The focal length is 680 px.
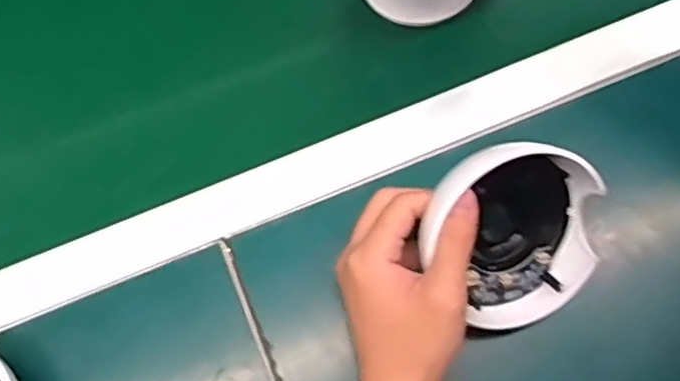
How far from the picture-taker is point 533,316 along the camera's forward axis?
0.42 meters

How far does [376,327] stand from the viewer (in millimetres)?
384

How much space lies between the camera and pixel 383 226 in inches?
15.73

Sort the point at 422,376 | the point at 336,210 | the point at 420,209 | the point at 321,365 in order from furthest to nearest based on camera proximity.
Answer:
the point at 336,210, the point at 321,365, the point at 420,209, the point at 422,376

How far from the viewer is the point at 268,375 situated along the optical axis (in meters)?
0.44

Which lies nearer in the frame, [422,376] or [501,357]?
[422,376]

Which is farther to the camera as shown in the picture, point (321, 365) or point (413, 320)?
point (321, 365)

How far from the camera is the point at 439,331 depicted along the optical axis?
1.204ft

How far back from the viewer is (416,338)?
1.217 feet

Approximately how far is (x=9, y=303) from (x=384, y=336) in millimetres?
247

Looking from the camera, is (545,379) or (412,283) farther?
(545,379)

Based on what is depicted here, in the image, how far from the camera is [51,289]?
1.475ft

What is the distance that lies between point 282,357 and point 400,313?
0.366ft

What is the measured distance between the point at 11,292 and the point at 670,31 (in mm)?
511

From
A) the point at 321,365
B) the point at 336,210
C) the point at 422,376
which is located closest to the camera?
the point at 422,376

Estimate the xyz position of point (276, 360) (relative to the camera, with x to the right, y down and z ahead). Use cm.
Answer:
(-4.1, 11.2, 44.6)

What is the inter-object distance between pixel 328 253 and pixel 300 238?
2.5 centimetres

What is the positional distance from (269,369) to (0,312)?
17.7 centimetres

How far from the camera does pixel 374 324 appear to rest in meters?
0.38

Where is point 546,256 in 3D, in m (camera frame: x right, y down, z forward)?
(0.130, 0.042, 0.431)

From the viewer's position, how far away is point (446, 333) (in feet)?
1.20

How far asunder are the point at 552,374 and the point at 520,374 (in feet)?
0.07

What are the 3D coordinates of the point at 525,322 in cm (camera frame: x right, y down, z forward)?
(11.4, 8.1, 42.1)
